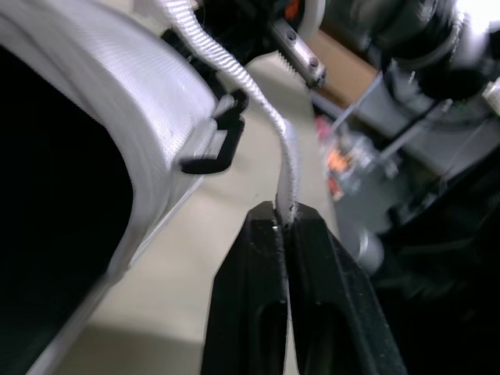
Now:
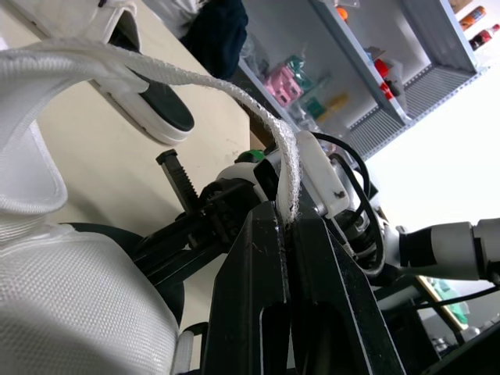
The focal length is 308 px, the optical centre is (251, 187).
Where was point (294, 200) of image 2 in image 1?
moved
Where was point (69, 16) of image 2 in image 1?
out of view
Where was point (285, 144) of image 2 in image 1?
moved
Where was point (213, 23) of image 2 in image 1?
out of view
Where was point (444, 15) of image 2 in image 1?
out of view
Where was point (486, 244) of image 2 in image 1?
out of view
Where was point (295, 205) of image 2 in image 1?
on the gripper
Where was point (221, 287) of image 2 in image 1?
on the gripper
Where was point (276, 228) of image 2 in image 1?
on the gripper
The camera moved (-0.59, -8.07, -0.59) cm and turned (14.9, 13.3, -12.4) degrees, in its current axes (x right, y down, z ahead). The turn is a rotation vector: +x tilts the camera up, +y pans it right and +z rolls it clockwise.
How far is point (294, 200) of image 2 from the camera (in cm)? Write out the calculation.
Match in image 1: it moved, so can't triangulate
Depth by eye ≈ 8.2 cm
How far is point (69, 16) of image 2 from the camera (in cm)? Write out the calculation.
Match in image 1: out of view, so can't triangulate
Depth by eye ≈ 28.6 cm
